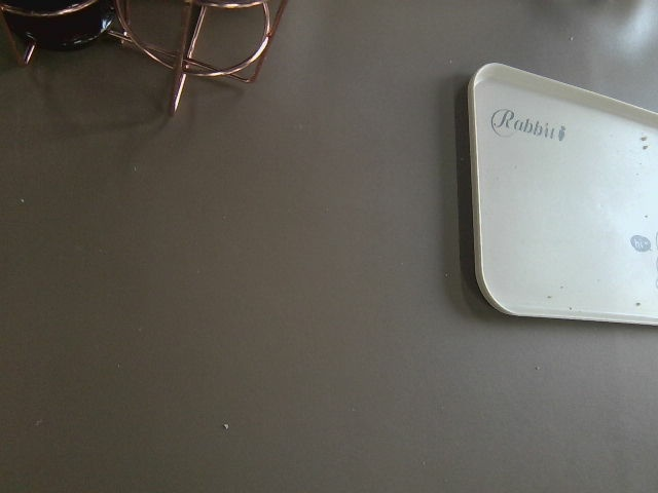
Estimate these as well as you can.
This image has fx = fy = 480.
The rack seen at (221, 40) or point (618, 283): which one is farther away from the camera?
Point (618, 283)
